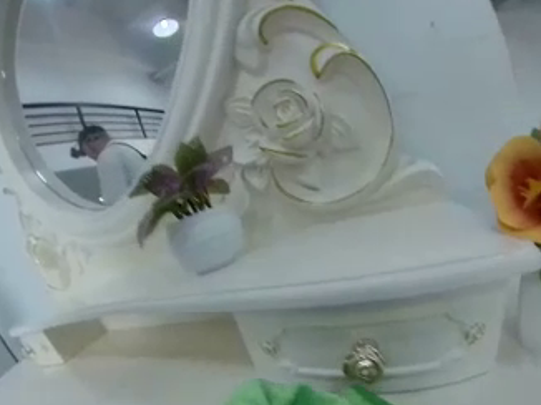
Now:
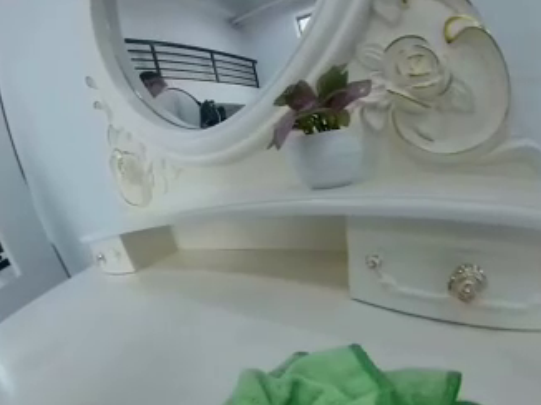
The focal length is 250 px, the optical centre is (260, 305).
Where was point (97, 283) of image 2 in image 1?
[33, 374]
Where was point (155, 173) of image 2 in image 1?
[68, 256]
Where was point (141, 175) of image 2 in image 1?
[57, 259]
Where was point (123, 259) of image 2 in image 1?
[51, 352]
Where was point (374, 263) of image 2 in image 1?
[268, 348]
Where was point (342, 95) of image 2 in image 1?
[202, 172]
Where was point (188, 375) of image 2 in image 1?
out of view
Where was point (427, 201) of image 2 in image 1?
[295, 289]
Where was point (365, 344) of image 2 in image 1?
out of view
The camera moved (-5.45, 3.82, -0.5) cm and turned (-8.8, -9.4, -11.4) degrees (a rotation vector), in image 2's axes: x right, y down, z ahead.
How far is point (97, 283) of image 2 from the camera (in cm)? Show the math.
Same point in image 1: (33, 374)
Lens distortion: too large to triangulate
Depth by eye ≈ 45.7 cm
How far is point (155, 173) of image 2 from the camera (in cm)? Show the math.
Same point in image 1: (68, 256)
Lens distortion: too large to triangulate
Depth by eye ≈ 42.1 cm
